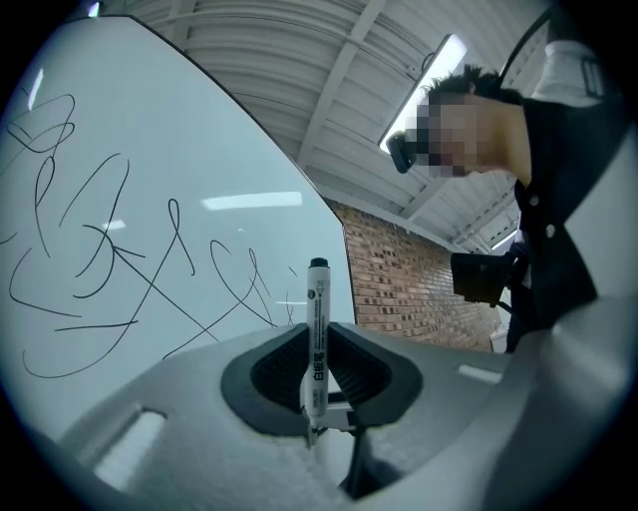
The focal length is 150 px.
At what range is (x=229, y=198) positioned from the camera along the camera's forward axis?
20.7cm

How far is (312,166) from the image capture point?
1617 millimetres

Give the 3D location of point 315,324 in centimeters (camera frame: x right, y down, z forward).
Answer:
(-0.3, 4.9, 10.0)

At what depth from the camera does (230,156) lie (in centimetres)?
22.7

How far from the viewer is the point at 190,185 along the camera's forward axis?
0.152 m

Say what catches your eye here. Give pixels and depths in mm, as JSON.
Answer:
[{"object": "thin marker", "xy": [315, 320], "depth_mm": 100}]

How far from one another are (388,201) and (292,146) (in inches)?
58.75

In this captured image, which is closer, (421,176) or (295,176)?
(295,176)

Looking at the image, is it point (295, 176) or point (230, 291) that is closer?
point (230, 291)

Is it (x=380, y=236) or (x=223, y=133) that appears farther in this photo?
(x=380, y=236)

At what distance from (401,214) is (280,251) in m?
2.442

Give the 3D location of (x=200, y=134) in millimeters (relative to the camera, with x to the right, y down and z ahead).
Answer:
(-201, -205, 173)

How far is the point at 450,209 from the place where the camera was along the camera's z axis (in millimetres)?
1966

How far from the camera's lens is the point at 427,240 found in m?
2.039

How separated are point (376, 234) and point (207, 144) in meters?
1.615

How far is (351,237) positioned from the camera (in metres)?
1.402

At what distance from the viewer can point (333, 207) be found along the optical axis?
5.012 feet

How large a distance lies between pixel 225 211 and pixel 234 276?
98 millimetres
